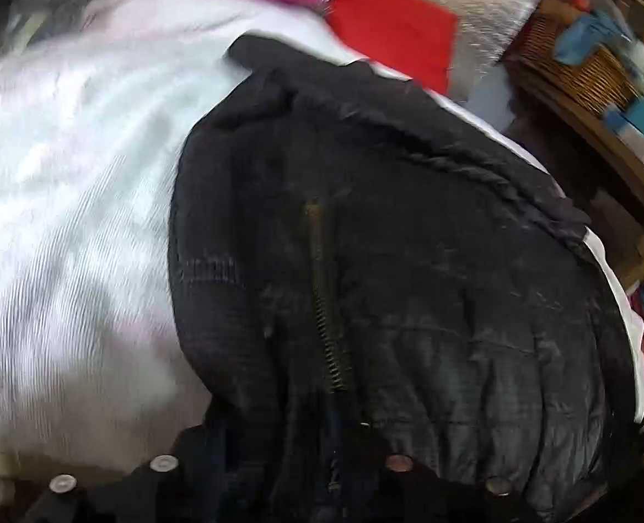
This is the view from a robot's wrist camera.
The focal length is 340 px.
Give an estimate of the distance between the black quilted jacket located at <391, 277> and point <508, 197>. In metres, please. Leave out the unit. 0.222
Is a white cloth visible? Yes
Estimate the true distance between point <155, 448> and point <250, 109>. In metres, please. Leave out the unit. 0.199
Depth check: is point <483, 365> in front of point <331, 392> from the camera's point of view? No
